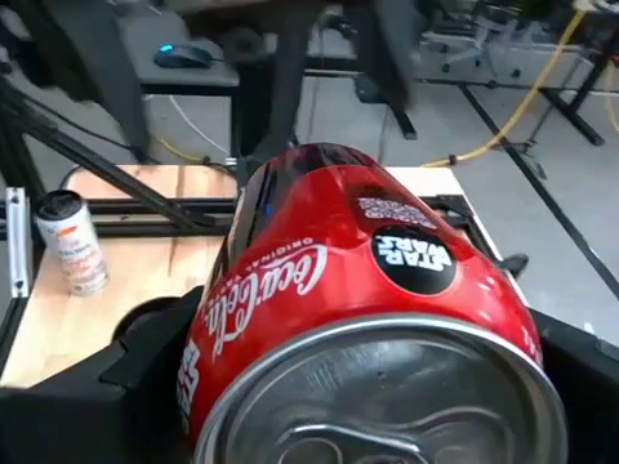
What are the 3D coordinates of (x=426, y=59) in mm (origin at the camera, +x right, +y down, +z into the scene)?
(926, -1364, 3287)

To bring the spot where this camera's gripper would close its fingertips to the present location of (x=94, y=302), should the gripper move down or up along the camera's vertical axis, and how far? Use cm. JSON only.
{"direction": "down", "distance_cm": 8.1}

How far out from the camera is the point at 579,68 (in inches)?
127.99

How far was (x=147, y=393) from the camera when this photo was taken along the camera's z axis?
0.07m

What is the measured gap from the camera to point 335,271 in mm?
63

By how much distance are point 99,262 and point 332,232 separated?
0.59 m

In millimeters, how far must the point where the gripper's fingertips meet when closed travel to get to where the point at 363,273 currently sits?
49

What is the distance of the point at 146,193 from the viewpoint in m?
0.63

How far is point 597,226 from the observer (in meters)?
2.20

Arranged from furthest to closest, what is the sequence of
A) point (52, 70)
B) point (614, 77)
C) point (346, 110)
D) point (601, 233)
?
point (614, 77), point (346, 110), point (601, 233), point (52, 70)

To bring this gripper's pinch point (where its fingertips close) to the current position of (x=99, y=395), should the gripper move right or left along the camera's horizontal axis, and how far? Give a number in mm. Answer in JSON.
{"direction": "left", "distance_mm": 40}

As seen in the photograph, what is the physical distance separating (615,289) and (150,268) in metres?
2.09

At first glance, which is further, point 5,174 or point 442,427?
point 5,174

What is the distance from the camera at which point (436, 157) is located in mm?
2419

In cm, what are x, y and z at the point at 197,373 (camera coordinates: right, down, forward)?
(-1.8, 2.3, 6.7)

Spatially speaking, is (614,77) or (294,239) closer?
(294,239)

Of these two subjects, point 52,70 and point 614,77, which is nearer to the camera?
point 52,70

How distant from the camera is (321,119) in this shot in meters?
2.53

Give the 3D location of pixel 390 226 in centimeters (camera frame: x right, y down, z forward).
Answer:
(1.4, -0.1, 7.0)

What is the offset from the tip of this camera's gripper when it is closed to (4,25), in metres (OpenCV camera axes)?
(-0.124, -0.095, 0.045)

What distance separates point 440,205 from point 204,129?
1788 mm

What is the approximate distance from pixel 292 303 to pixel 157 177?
30.92 inches

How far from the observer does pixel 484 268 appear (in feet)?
0.22

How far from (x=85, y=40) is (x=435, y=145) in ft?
8.42

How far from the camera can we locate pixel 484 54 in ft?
10.77

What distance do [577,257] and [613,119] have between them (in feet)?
5.78

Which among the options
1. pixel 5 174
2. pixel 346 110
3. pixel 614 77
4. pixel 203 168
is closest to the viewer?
pixel 5 174
